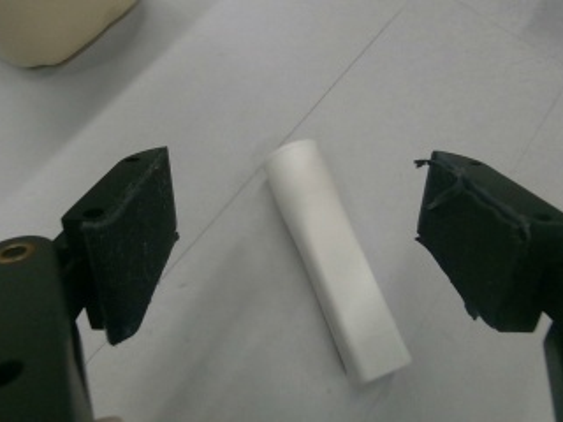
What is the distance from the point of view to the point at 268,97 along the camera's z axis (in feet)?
0.58

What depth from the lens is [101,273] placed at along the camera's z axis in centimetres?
7.0

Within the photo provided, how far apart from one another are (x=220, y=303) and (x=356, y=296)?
5.3cm

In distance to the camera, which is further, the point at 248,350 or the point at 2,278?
the point at 248,350

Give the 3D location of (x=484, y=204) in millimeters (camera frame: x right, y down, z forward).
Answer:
(43, -1, 82)

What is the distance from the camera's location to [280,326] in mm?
148

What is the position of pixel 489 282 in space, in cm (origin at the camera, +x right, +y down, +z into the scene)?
(4.4, 1.5, 8.2)

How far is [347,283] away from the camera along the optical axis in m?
0.13

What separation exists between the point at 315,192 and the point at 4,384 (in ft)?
0.36

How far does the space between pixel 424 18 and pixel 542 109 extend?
0.08 m

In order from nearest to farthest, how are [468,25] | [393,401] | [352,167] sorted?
[393,401]
[352,167]
[468,25]

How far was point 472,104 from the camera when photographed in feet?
0.62

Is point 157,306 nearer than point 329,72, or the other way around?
point 157,306

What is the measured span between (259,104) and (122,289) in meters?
0.12

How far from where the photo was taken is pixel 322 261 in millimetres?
136

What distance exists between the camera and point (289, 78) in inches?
7.22

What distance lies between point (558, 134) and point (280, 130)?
0.443 feet

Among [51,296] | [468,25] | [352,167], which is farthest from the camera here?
[468,25]

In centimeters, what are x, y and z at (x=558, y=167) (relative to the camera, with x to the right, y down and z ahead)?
(12.9, -2.0, 18.0)

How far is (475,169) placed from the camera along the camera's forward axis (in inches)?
3.70

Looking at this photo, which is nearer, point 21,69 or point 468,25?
point 21,69

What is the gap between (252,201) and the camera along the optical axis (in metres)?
0.16

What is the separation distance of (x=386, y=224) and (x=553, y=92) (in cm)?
11.9
